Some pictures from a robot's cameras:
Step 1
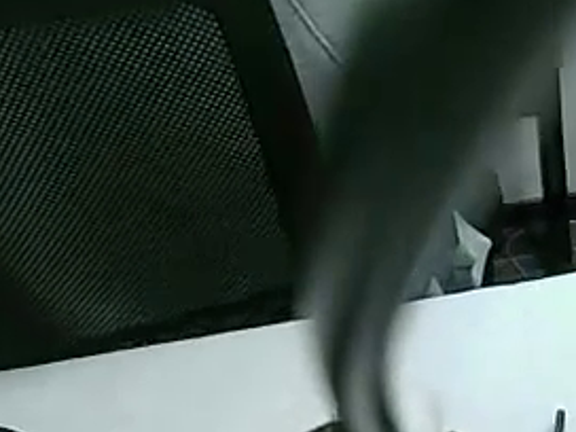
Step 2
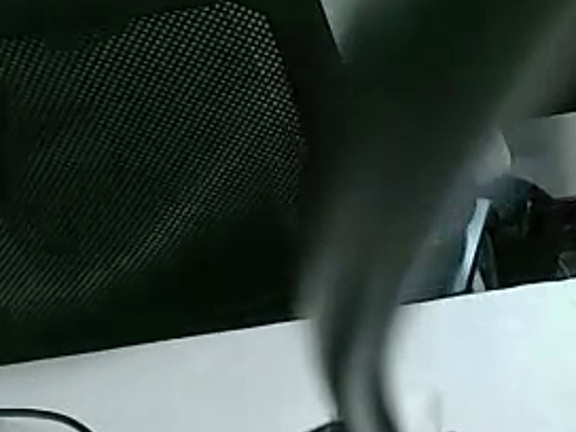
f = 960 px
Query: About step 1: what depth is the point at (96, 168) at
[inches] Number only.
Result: 23.7
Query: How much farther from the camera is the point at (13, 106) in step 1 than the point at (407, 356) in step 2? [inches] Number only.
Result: 5.7
